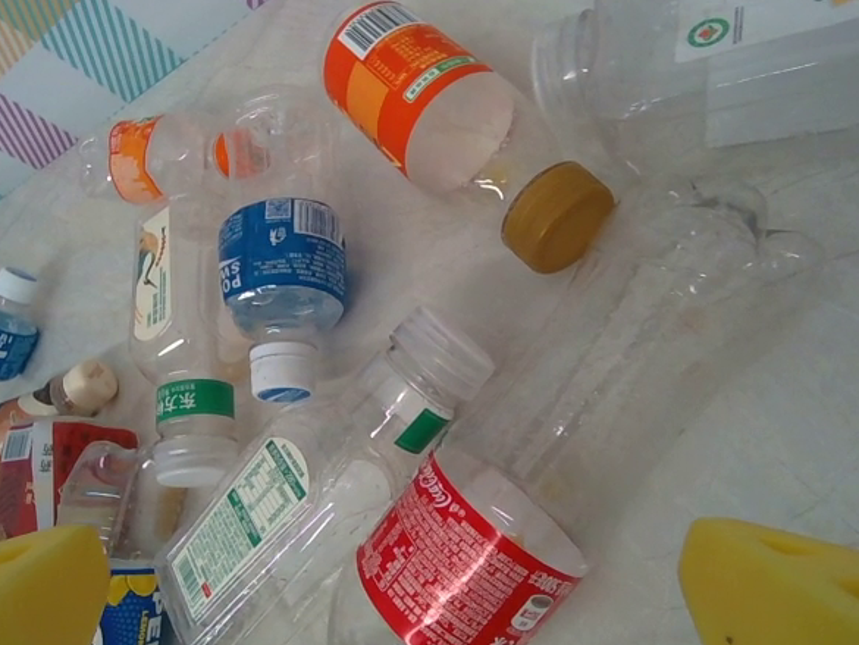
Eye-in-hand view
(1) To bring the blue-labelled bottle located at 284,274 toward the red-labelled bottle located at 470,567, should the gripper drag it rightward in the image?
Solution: yes
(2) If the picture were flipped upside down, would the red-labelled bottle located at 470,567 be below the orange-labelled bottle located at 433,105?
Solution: no
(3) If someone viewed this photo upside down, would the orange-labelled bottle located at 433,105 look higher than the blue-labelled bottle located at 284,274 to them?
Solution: no
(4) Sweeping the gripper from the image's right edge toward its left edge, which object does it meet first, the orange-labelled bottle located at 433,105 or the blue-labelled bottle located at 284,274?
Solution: the orange-labelled bottle
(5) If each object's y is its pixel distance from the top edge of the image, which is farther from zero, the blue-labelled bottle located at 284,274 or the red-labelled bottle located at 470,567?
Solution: the red-labelled bottle
